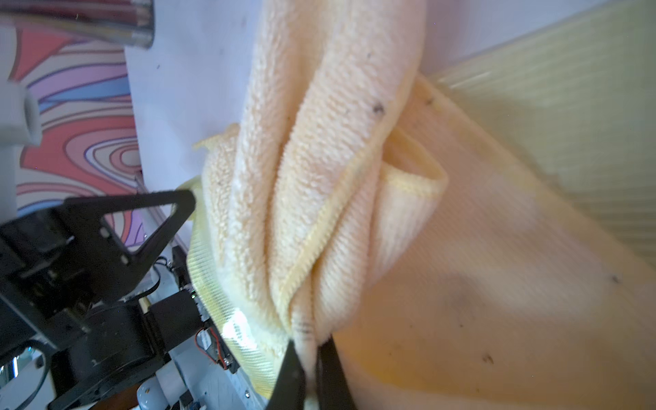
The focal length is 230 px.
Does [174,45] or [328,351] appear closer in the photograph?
[328,351]

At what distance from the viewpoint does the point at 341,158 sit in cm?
6.0

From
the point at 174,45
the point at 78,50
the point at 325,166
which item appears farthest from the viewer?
the point at 78,50

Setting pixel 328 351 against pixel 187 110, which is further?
pixel 187 110

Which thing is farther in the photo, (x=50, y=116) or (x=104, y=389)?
(x=50, y=116)

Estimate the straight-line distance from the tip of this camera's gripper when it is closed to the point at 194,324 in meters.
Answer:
0.31

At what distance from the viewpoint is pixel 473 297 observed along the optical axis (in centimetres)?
9.9

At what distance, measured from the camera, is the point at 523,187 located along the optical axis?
3.04 inches

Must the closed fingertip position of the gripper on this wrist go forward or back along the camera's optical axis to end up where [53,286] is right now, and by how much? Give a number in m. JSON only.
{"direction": "forward", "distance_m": 0.037}

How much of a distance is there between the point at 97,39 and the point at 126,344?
0.31m

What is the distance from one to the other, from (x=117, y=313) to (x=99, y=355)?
44 mm

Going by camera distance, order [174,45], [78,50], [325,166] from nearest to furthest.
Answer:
[325,166]
[174,45]
[78,50]

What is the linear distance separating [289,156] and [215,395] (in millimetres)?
553

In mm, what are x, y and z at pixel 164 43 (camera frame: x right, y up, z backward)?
(-166, 163, -248)

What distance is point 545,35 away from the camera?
68 millimetres

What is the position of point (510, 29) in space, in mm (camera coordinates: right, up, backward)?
(61, 51, -72)

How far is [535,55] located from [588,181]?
1.51 inches

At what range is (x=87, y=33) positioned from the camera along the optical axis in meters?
0.23

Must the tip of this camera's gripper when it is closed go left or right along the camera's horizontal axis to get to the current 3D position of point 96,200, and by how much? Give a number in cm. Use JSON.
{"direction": "left", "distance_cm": 15.4}

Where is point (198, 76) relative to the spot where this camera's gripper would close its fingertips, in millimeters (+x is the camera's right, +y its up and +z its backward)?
(-117, 163, -120)

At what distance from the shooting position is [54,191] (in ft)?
1.30

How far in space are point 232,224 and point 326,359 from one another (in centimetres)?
4.9

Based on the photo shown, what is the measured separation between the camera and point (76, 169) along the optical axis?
40.1 centimetres

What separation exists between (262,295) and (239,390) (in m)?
0.36

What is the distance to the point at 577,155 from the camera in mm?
68

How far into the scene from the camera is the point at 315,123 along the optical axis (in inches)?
2.34

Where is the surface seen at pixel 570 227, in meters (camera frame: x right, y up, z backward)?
(0.081, -0.007, -0.073)
